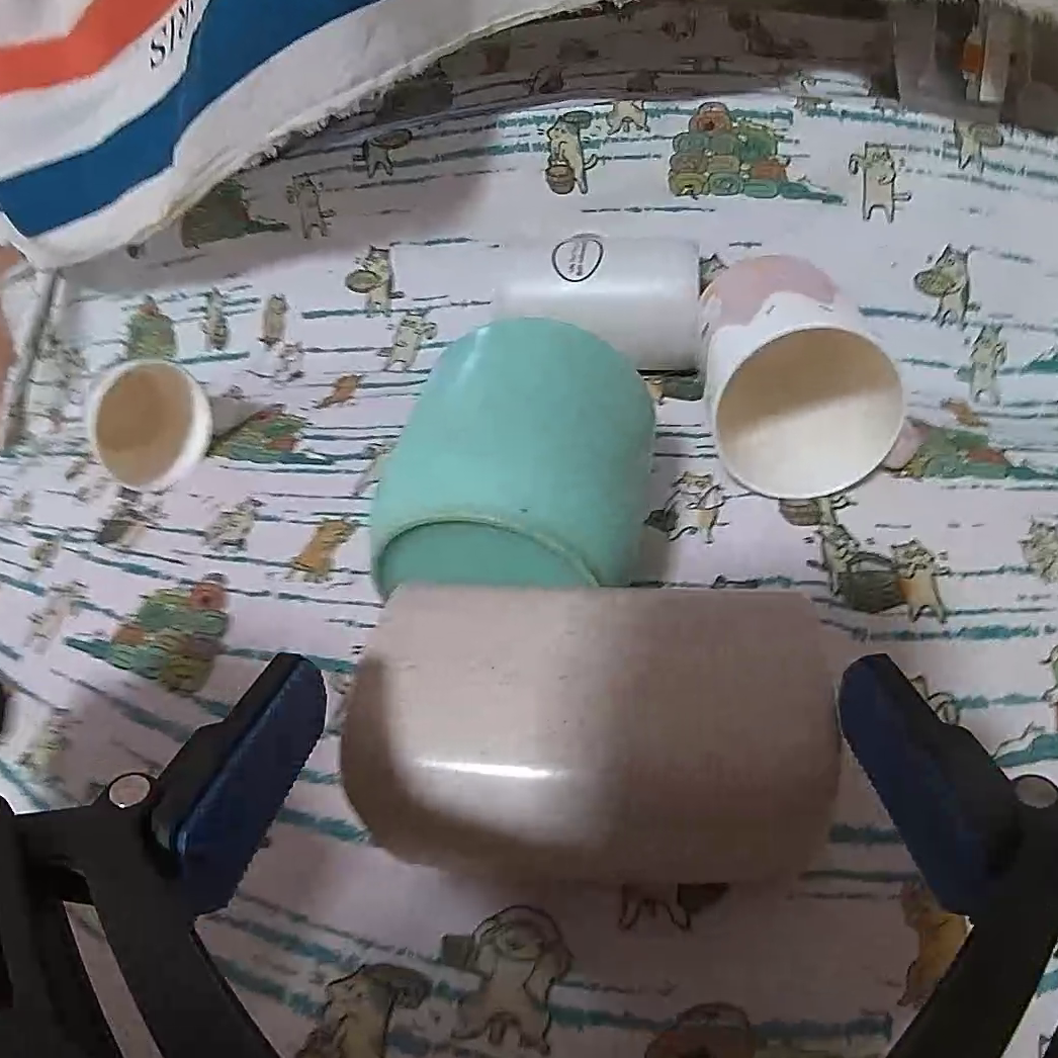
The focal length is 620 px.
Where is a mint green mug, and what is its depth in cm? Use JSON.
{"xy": [514, 464], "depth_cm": 16.7}
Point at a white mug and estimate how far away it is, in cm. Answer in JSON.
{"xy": [595, 292], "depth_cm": 31.1}
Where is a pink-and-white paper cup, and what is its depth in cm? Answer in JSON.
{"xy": [802, 393], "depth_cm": 27.1}
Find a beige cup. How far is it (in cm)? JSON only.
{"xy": [595, 727], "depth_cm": 11.4}
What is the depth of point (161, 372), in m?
0.300
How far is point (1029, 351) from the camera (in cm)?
33.9
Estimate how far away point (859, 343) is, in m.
0.216
